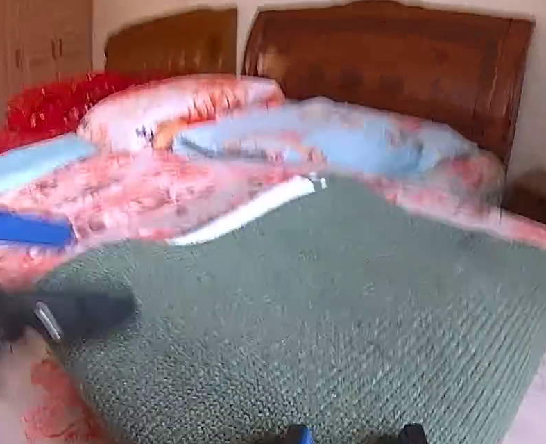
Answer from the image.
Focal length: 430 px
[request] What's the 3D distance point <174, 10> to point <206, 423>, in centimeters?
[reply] 325.5 centimeters.
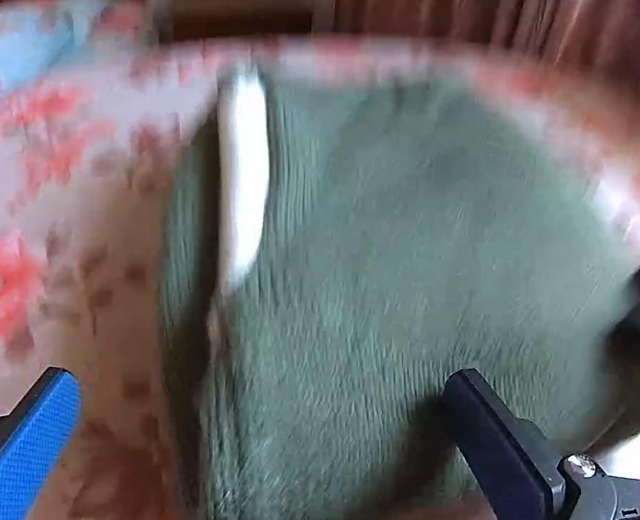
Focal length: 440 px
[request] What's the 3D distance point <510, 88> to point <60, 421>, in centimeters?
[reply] 48.5 centimeters.
